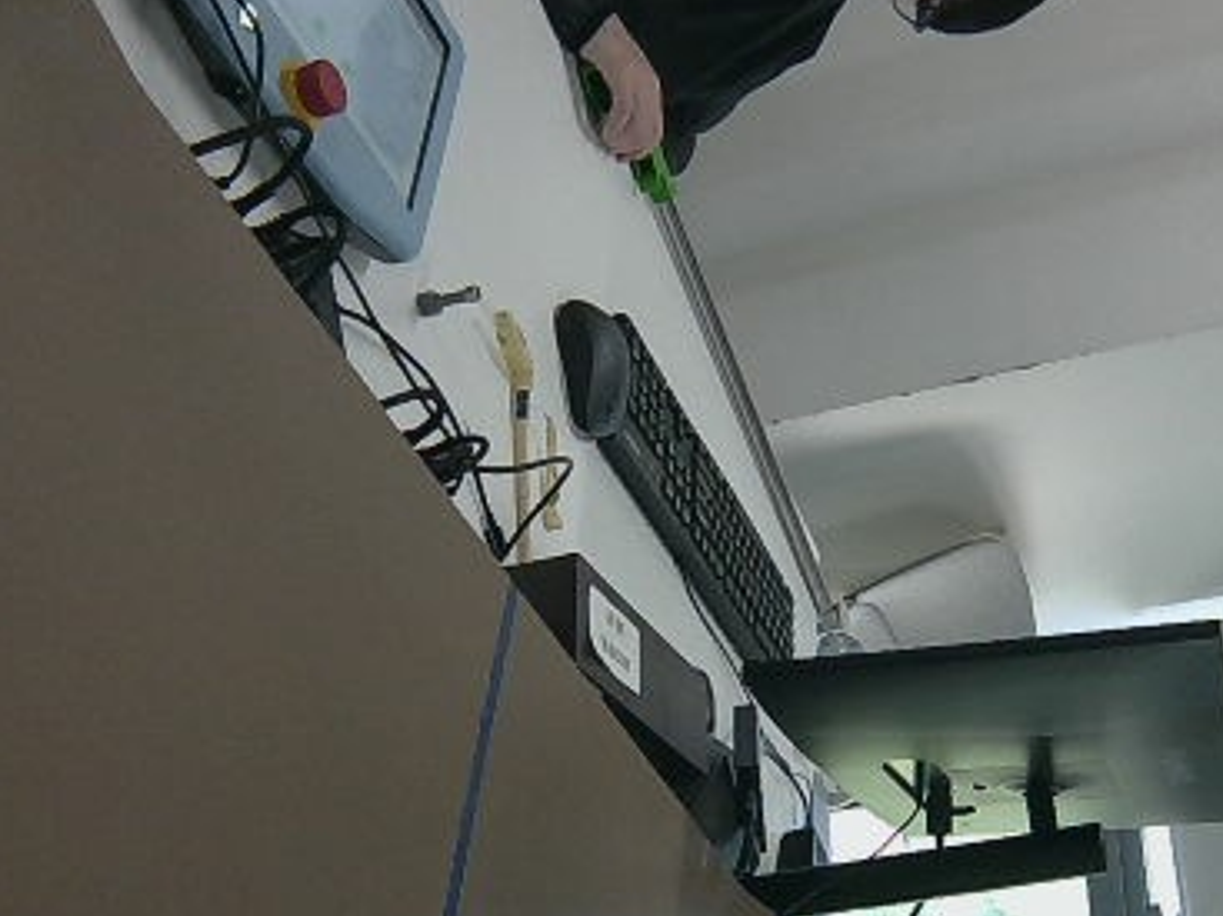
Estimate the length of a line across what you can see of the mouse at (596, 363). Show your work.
Actual span ≈ 10.4 cm
Endpoints: (585, 301), (609, 436)
Span in pixels = √((609 - 585)² + (436 - 301)²) = 137 px
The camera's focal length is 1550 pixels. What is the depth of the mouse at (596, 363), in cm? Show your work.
Depth = focal length · actual span / span in pixels = 1550 · 10.4 / 137 = 117.7 cm
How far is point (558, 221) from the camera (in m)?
1.226
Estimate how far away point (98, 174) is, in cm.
54.9
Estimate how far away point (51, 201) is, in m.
0.525
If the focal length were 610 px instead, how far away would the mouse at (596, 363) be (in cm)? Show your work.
Depth = focal length · actual span / span in pixels = 610 · 10.4 / 137 = 46.3 cm
